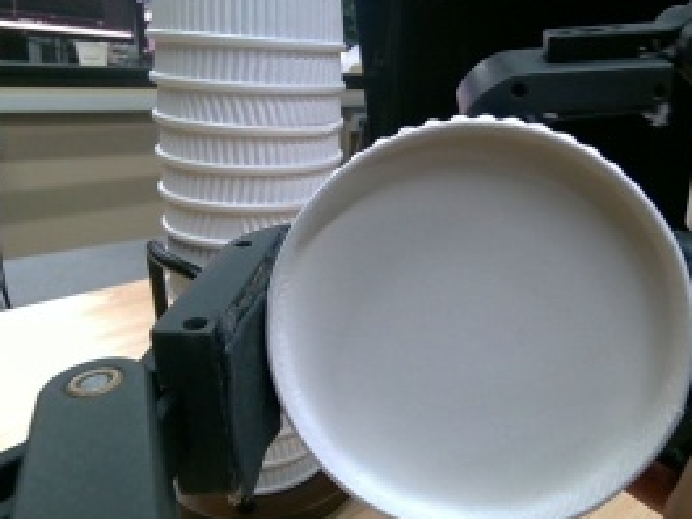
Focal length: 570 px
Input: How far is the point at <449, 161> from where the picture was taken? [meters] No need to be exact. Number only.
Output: 0.09
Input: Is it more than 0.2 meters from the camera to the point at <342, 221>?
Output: no
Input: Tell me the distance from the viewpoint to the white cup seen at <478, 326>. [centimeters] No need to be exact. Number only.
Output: 9
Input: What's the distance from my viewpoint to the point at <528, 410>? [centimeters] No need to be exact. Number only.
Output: 9
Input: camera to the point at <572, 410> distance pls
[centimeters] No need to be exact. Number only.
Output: 8
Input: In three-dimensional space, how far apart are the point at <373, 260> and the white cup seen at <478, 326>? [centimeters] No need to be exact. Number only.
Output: 2
